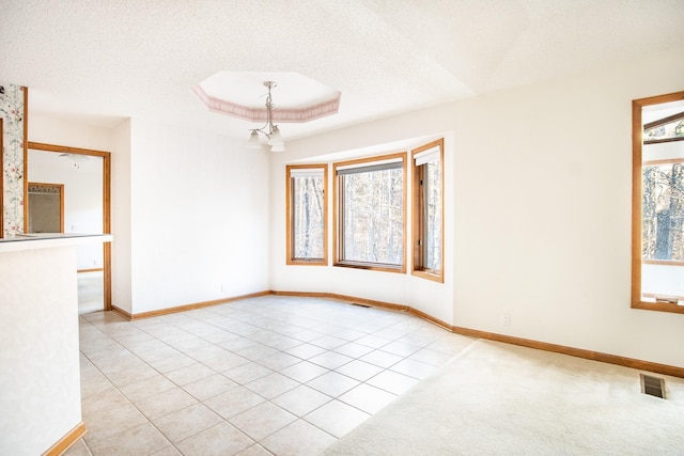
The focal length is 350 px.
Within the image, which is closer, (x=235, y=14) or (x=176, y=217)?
(x=235, y=14)

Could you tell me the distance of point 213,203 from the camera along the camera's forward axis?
5.33m

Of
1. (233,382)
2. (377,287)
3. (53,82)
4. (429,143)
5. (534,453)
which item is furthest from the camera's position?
(377,287)

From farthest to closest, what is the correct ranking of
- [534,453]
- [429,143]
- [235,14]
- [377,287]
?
[377,287]
[429,143]
[235,14]
[534,453]

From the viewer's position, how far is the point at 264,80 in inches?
147

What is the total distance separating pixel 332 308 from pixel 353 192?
6.11 feet

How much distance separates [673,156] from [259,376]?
4037mm

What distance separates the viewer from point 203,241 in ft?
17.1

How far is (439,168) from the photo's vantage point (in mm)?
4371

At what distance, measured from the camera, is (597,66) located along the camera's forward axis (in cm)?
303

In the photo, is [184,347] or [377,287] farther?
[377,287]

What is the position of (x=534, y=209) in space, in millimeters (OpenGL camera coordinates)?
(1862, 175, -3391)

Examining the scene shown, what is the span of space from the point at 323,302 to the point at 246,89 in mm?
3189

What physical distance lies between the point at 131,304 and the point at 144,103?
250 cm

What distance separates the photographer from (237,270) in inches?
222

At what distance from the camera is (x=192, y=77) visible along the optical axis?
3266 millimetres

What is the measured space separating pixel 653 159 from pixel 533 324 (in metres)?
1.80

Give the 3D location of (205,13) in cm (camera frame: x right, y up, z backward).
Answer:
(-88, 139, -228)

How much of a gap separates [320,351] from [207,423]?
1.37 m

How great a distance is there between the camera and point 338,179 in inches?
227

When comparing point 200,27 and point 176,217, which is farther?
point 176,217

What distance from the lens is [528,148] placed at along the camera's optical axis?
341 cm

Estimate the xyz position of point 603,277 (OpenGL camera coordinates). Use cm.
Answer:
(227, -43, -305)
